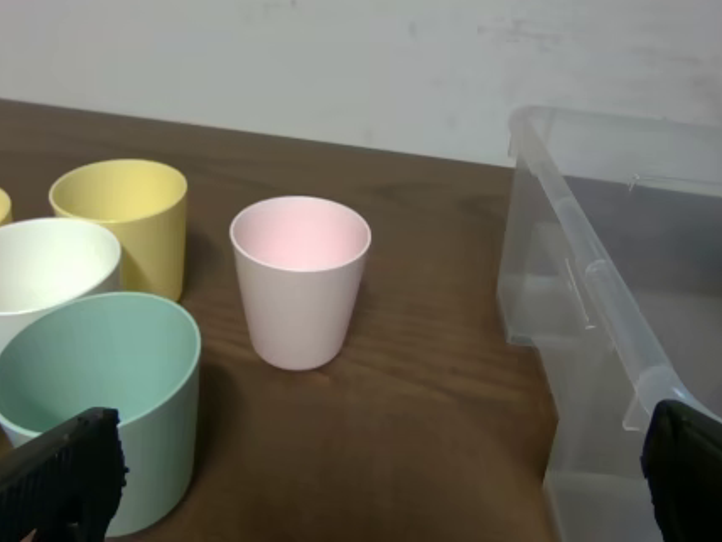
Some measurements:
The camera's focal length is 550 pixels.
Viewed upside down, would the white cup at (41, 262) look higher in the photo than the green cup at (105, 353)?
Answer:
No
From the camera's view, which of the two is not the leftmost: the white cup at (41, 262) or the pink cup at (299, 237)?
Answer:
The pink cup
A person facing the same way as the camera: which side of the pink cup at (299, 237) is the white cup at (41, 262) on for them, right or left?
Answer:
Left
If the green cup at (105, 353) slid straight away from the gripper, which way would it move across this image, left or right?
Answer:
Left
